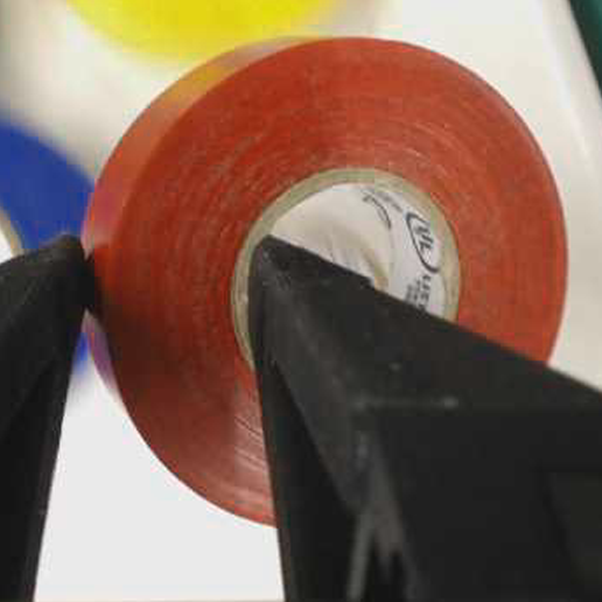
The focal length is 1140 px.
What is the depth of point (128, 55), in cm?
25.8
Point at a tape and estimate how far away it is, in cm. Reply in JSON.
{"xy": [366, 151], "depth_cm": 15.0}
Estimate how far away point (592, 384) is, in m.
0.238
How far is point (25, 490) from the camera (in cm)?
12.8
